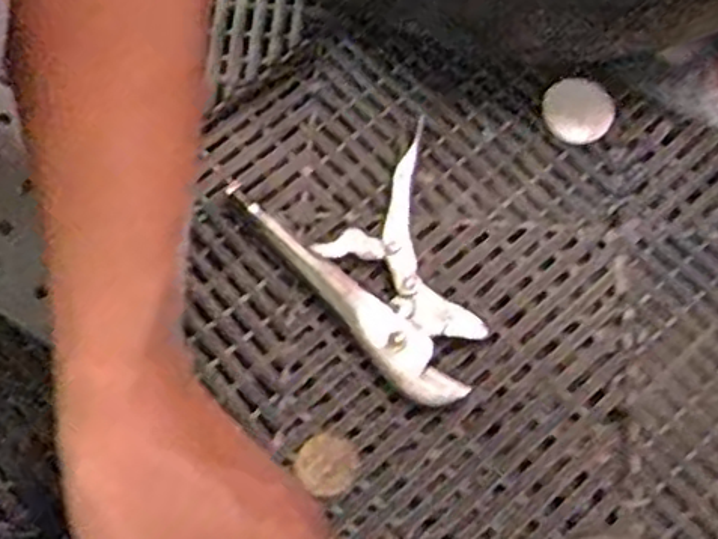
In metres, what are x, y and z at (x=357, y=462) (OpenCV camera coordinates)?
(-0.001, 0.110, 0.487)

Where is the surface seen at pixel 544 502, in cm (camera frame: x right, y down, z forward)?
(10.4, 13.0, 47.8)

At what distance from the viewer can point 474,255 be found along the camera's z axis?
1.757 ft

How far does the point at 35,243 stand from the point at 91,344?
19.5 cm

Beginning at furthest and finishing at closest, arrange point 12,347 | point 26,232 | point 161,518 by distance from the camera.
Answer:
point 12,347
point 26,232
point 161,518

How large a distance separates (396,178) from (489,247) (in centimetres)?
7.3

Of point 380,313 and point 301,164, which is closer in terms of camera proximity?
point 380,313

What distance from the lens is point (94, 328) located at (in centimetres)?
30.0

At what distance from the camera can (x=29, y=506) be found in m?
0.48

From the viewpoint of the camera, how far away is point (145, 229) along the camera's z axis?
0.997ft

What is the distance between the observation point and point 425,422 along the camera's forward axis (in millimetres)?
498

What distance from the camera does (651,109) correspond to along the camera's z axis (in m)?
0.56

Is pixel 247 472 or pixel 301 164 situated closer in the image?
pixel 247 472

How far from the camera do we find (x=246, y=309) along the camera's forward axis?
1.723ft

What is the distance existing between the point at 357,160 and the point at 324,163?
2.2 centimetres

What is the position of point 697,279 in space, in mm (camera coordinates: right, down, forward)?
(207, 6, 520)

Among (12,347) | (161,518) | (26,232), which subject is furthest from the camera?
(12,347)

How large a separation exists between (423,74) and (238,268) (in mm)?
182

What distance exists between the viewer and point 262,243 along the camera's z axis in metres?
0.54

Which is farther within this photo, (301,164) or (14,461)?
(301,164)

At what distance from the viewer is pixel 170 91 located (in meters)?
0.30

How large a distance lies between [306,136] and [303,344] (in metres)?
0.14

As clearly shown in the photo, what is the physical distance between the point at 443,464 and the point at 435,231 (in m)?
0.14
